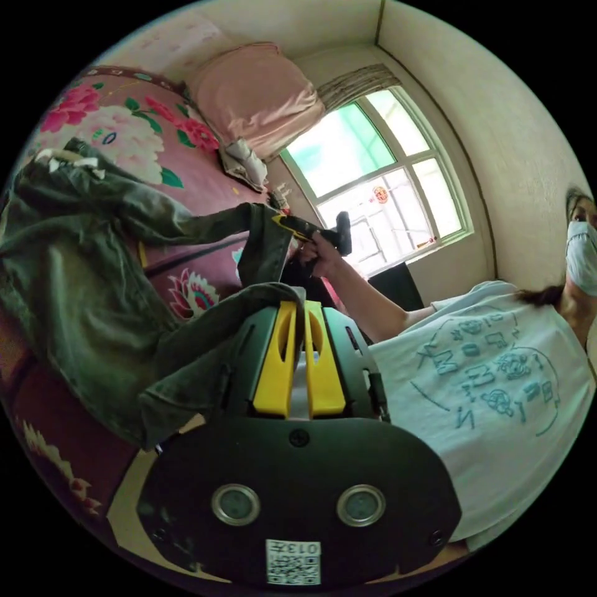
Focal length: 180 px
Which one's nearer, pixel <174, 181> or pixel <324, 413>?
Pixel <324, 413>.
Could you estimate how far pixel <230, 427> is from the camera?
1.9 inches.
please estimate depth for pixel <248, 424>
1.9 inches.
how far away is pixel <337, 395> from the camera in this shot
2.6 inches.
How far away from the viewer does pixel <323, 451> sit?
1.7 inches.
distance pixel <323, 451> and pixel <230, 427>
1.2 inches.
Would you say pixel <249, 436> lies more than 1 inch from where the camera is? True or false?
True.
